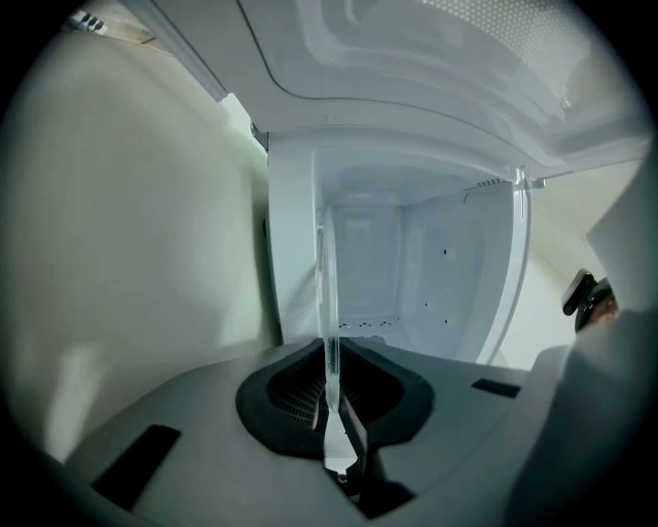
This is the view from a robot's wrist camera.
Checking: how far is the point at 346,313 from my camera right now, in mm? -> about 325 millimeters
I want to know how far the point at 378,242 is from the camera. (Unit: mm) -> about 291 millimeters
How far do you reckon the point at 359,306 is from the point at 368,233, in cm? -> about 15.3 centimeters
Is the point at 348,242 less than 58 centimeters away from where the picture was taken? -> yes
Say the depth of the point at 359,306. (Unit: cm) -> about 32.0 centimeters
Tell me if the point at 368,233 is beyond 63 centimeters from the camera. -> no
